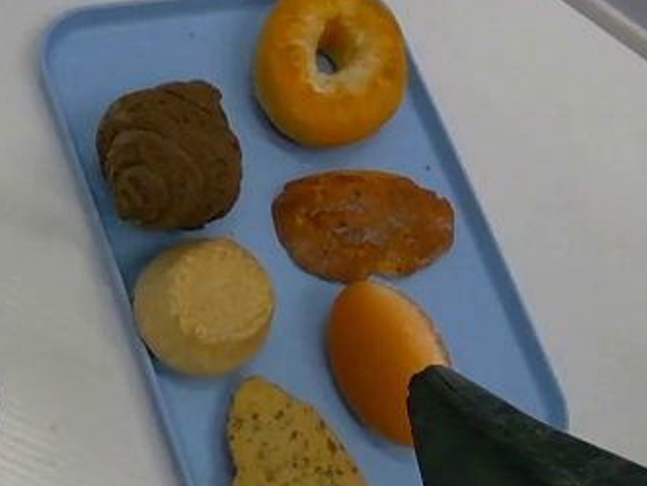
Locate the blue tray with one point. (88,36)
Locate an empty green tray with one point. No empty green tray in this image
Point to an orange roll, then give the depth in cm. (384,356), 36 centimeters
Taking 71 centimeters as the threshold, is the spot at (299,280) beyond it from the camera? (Y/N) N
Distance from the spot at (400,202) to the round bun at (203,305)? Round it. ~13 centimeters
What's the as-the-crow-flies distance from the spot at (8,473) to the spot at (73,303)? Round it. ~8 centimeters
